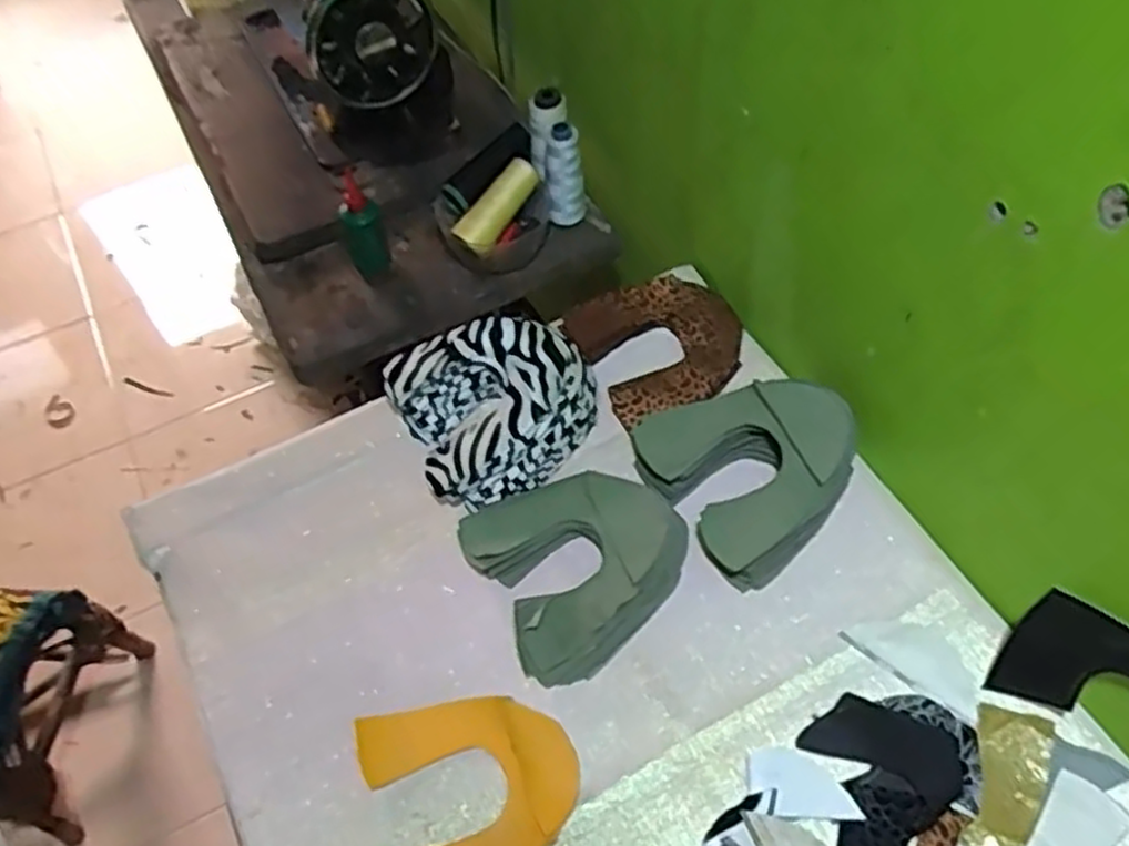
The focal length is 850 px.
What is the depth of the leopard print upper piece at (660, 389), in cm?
83.6
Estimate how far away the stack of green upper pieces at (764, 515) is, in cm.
74.3
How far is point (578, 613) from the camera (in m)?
0.70
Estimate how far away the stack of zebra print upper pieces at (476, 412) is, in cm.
78.4
